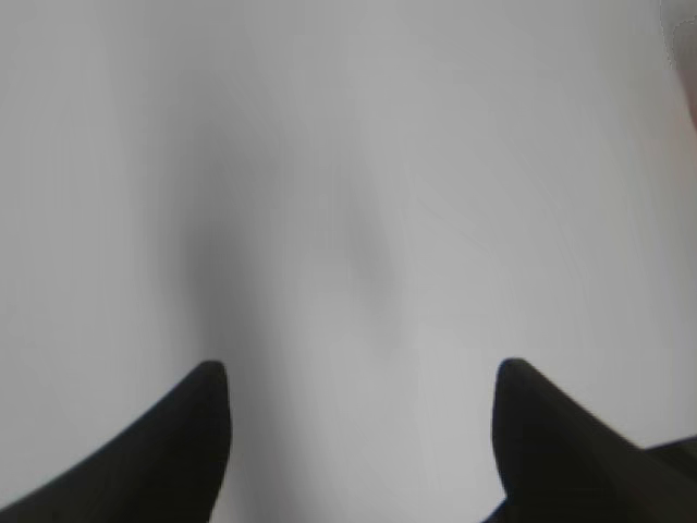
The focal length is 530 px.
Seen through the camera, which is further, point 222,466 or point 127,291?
point 127,291

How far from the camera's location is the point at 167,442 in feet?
0.282

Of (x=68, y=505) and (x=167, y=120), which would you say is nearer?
(x=68, y=505)

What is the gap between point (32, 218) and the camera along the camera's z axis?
1.261 feet

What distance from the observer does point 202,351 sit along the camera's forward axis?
0.378 meters

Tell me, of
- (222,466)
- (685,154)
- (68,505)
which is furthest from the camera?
(685,154)

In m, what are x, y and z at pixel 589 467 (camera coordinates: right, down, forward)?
(0.035, 0.032, 0.078)

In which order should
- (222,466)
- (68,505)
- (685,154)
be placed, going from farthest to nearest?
(685,154)
(222,466)
(68,505)

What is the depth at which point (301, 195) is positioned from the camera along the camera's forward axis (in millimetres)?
373

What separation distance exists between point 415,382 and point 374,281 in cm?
7.5

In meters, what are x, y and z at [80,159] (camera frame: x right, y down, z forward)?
(-0.190, -0.059, 0.382)

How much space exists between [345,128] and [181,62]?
0.409 ft

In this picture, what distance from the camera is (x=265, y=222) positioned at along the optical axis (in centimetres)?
37.5

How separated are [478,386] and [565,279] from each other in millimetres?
93

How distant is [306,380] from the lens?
374 mm

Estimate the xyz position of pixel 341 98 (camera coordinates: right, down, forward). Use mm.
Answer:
(-5, -100, 371)

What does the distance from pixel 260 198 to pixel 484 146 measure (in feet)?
0.518

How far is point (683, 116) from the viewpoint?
0.359m

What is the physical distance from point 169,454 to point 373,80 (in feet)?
1.058

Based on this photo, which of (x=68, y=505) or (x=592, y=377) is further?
(x=592, y=377)

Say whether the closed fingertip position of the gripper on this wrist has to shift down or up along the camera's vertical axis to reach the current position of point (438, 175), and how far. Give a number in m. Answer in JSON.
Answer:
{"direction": "up", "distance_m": 0.082}

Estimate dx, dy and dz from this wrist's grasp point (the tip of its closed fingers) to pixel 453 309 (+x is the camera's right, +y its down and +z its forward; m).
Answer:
(0.069, 0.010, 0.248)

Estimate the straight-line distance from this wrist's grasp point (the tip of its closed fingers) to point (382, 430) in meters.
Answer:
0.269

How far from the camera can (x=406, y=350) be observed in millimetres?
370

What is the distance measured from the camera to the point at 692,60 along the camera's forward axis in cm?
35.8

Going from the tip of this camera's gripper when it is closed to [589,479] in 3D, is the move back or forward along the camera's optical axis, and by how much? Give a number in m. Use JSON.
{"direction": "back", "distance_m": 0.043}

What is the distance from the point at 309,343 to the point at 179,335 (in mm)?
93
